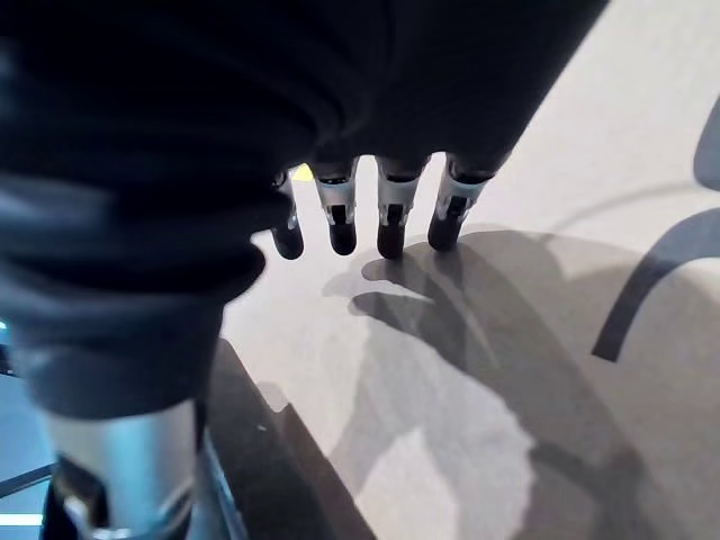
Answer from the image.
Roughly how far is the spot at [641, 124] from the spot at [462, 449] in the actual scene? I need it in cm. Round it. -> 13 cm
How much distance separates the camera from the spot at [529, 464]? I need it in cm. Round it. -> 10 cm
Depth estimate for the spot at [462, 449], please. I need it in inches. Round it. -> 5 in
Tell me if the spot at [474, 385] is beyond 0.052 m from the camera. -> yes
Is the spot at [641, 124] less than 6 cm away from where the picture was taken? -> no
